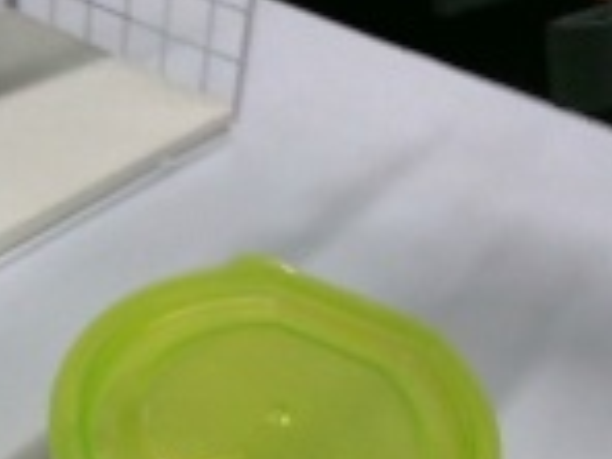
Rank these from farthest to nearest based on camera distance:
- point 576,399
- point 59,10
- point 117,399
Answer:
point 59,10, point 576,399, point 117,399

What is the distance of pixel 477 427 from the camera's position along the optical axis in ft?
0.718

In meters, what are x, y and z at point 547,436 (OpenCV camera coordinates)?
(0.084, 0.072, 0.313)

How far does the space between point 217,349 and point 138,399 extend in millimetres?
27

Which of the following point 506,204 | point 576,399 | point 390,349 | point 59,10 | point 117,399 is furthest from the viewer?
point 59,10

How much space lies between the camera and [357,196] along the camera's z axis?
1.386ft

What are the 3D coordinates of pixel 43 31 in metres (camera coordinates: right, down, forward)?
(-0.140, -0.106, 0.474)

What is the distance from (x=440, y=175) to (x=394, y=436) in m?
0.253

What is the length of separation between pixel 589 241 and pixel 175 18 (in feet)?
0.938

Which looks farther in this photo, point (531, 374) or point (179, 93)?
point (179, 93)

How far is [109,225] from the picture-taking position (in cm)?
36.8

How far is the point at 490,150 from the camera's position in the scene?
0.488 meters

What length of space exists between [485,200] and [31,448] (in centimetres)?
25.6

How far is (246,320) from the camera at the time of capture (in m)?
0.242

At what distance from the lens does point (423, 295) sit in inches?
14.50

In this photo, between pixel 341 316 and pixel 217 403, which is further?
pixel 341 316

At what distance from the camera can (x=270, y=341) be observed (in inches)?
9.36

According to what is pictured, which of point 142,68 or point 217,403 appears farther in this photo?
point 142,68

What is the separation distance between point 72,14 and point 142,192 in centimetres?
19.0

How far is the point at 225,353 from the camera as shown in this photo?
0.762ft

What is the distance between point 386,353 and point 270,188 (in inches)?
7.38

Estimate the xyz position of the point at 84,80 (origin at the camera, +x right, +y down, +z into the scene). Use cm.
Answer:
(-10.8, -7.3, 43.7)

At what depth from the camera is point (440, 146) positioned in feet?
1.579
